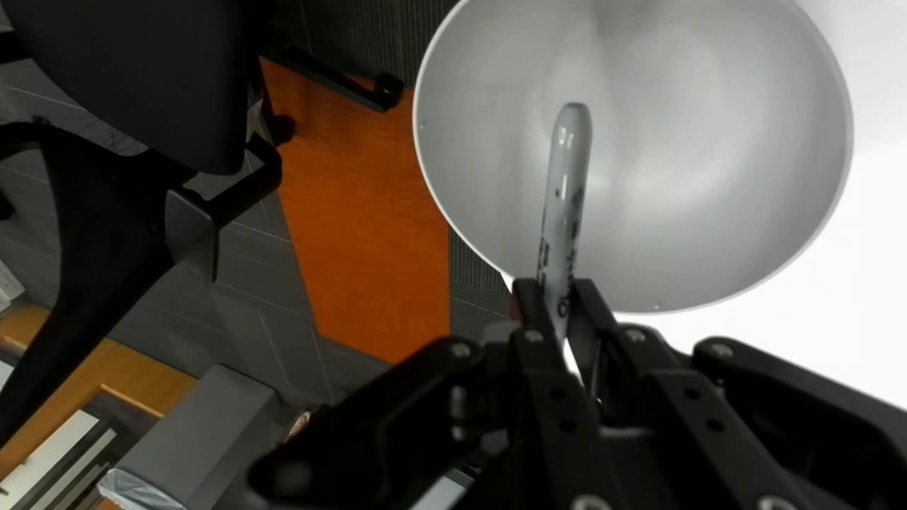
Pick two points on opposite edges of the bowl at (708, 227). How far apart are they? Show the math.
Actual size ≈ 17.6 cm
Edges: (417, 156), (851, 156)
Size in pixels = 851 - 417 = 434 px
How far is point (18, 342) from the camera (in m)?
2.934
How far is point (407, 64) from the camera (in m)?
1.144
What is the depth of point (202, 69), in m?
0.790
